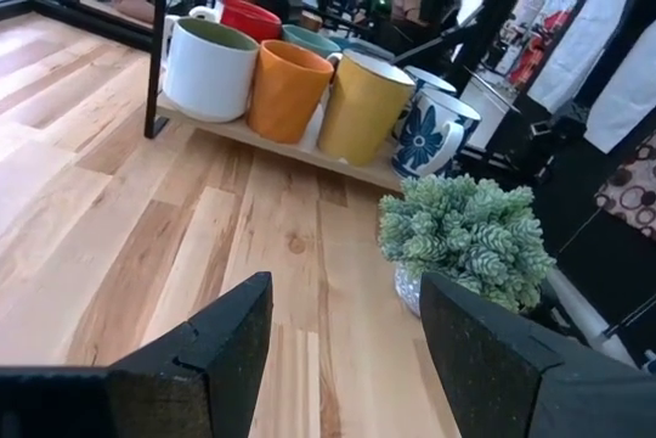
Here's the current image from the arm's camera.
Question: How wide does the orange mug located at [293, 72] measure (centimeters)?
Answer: 7.5 cm

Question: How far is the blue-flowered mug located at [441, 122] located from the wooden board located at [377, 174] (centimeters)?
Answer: 10.2 cm

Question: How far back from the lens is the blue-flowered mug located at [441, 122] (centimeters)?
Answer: 46.8 cm

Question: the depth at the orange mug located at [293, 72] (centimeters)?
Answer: 42.5 cm

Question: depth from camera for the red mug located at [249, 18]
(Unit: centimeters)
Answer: 50.7 cm

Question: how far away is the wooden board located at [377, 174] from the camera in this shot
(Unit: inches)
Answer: 20.3 in

